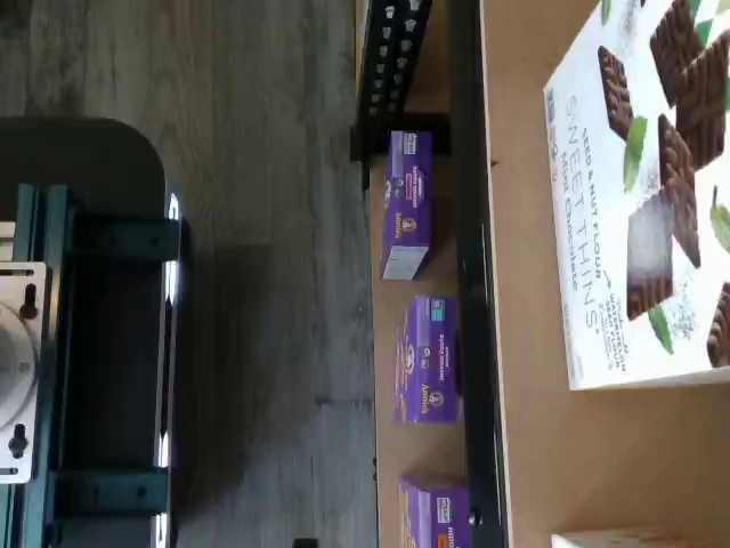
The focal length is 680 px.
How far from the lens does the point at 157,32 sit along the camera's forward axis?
0.910m

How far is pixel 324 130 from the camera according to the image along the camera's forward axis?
894mm
